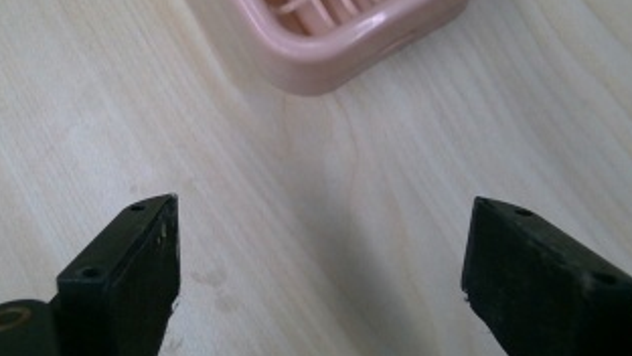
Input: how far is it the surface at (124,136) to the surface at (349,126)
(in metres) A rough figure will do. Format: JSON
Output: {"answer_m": 0.08}
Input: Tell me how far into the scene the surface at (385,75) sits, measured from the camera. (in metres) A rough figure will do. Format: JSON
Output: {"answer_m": 0.16}
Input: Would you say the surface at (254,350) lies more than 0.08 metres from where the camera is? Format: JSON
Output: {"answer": true}
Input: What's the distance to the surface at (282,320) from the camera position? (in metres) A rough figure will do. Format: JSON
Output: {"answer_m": 0.16}
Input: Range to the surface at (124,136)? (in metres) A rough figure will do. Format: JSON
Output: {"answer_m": 0.16}
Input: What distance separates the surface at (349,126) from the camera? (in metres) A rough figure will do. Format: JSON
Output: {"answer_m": 0.16}
